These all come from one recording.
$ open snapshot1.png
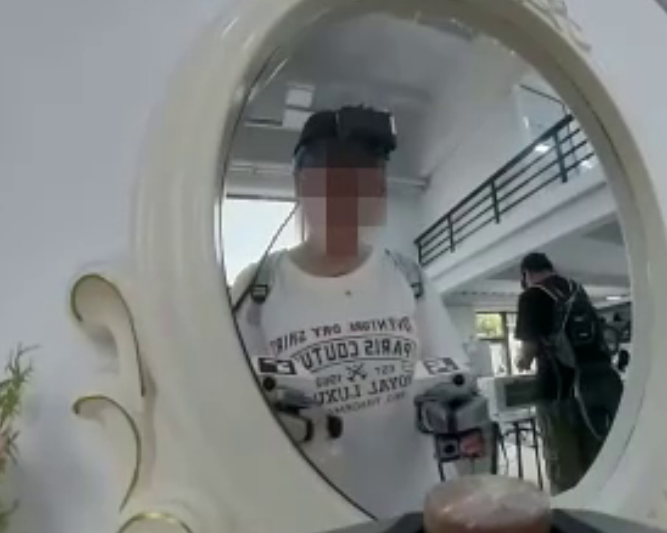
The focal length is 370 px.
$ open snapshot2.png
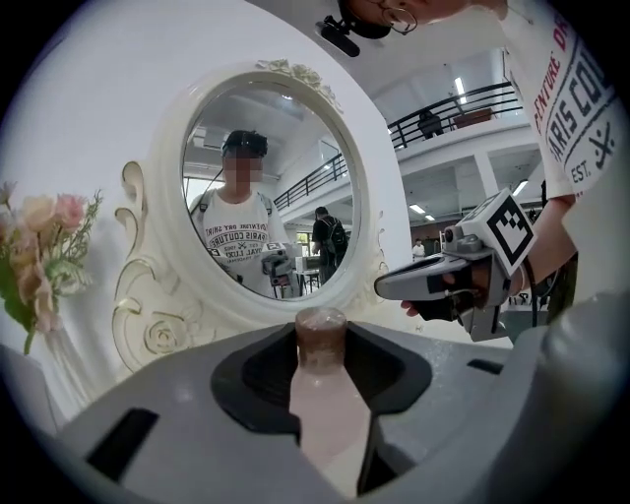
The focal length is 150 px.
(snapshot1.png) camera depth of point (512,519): 7.5 cm
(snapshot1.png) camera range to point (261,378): 22.2 cm
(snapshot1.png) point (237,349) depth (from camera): 21.8 cm
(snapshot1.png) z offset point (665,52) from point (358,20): 23.0 cm
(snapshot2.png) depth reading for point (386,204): 57.2 cm
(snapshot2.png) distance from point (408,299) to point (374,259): 32.0 cm
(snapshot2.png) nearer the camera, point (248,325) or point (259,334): point (259,334)
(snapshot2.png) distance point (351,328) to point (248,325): 17.8 cm
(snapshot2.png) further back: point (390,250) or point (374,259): point (390,250)
